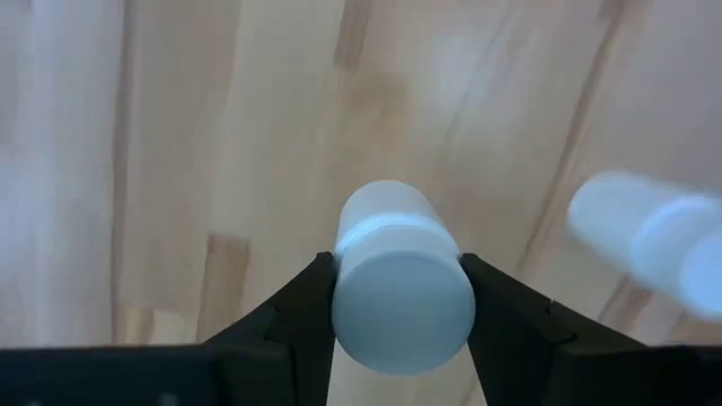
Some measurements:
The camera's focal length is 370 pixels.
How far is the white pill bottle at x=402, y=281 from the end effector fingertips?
2.2 cm from the fingertips.
